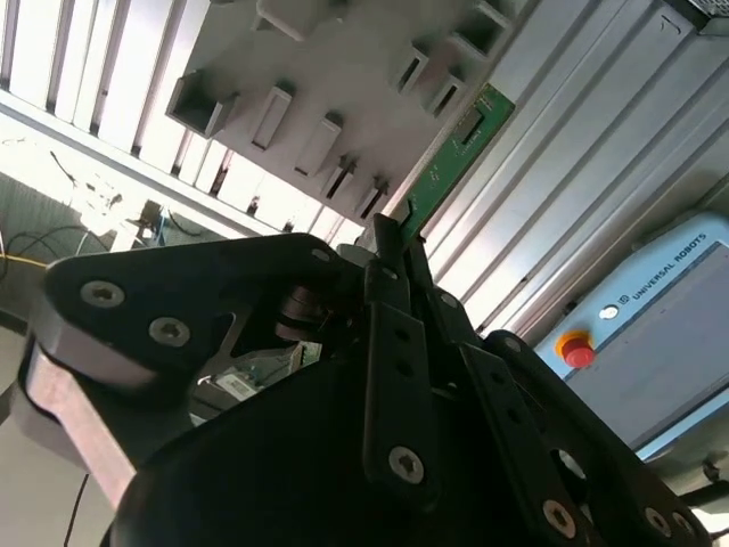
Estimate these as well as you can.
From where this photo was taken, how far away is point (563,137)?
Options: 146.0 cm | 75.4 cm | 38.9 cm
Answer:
38.9 cm
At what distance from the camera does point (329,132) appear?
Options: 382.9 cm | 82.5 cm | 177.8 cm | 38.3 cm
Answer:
38.3 cm
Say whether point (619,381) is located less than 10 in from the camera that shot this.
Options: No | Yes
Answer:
No
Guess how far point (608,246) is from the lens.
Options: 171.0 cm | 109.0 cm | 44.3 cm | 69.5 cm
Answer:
44.3 cm
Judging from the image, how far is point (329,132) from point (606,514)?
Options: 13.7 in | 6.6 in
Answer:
13.7 in
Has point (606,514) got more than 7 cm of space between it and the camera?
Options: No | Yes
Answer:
Yes
